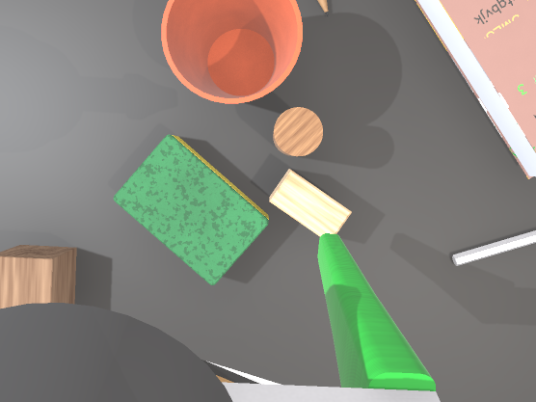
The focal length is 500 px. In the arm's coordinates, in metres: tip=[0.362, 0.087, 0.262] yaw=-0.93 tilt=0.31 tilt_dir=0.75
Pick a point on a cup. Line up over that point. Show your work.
Cup: pixel (231, 32)
Going straight down, the gripper lands at: (218, 193)
Error right in the picture: about 0.001 m
Error up in the picture: about 0.122 m
Picture right, in the arm's axes = (cos(yaw), sin(yaw)) = (cos(-0.93), sin(-0.93)) = (0.598, -0.802)
Picture up, in the arm's axes = (-sin(yaw), cos(yaw)) = (0.802, 0.598)
Move = error right * picture right + error up * picture up = 0.001 * (0.598, -0.802) + 0.122 * (0.802, 0.598) = (0.098, 0.072) m
New position = tip + move = (0.362, 0.087) + (0.098, 0.072) = (0.460, 0.159) m
Distance to move = sqrt(0.098^2 + 0.072^2) = 0.122 m
Lined up before the move (within 0.02 m)? 0.122 >= 0.02, so no
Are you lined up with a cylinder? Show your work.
Cylinder: pixel (297, 132)
Going straight down, the gripper lands at: (218, 193)
Error right in the picture: about 0.051 m
Error up in the picture: about 0.044 m
Picture right, in the arm's axes = (cos(yaw), sin(yaw)) = (cos(-0.93), sin(-0.93)) = (0.598, -0.802)
Picture up, in the arm's axes = (-sin(yaw), cos(yaw)) = (0.802, 0.598)
Move = error right * picture right + error up * picture up = 0.051 * (0.598, -0.802) + 0.044 * (0.802, 0.598) = (0.066, -0.015) m
New position = tip + move = (0.362, 0.087) + (0.066, -0.015) = (0.428, 0.072) m
Distance to move = sqrt(0.066^2 + (-0.015)^2) = 0.068 m
Lined up (within 0.02 m)? 0.068 >= 0.02, so no
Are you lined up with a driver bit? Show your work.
Driver bit: pixel (499, 247)
Going straight down, the gripper lands at: (218, 193)
Error right in the picture: about 0.213 m
Error up in the picture: about -0.033 m
Picture right, in the arm's axes = (cos(yaw), sin(yaw)) = (cos(-0.93), sin(-0.93)) = (0.598, -0.802)
Picture up, in the arm's axes = (-sin(yaw), cos(yaw)) = (0.802, 0.598)
Move = error right * picture right + error up * picture up = 0.213 * (0.598, -0.802) + (-0.033) * (0.802, 0.598) = (0.101, -0.191) m
New position = tip + move = (0.362, 0.087) + (0.101, -0.191) = (0.463, -0.104) m
Distance to move = sqrt(0.101^2 + (-0.191)^2) = 0.216 m
Lined up (within 0.02 m)? 0.216 >= 0.02, so no
